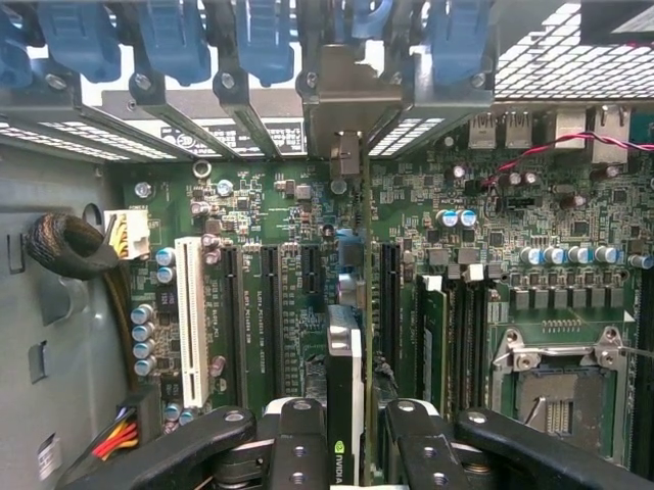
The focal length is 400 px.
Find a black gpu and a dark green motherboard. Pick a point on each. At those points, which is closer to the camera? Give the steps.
Black gpu: pixel (344, 403), depth ≈ 13.2 cm
Dark green motherboard: pixel (307, 219), depth ≈ 20.9 cm
Comparison: 13.2 < 20.9
Closer to the camera: black gpu
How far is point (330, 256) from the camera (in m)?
0.211
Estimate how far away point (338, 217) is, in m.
0.209
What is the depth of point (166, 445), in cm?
8.6
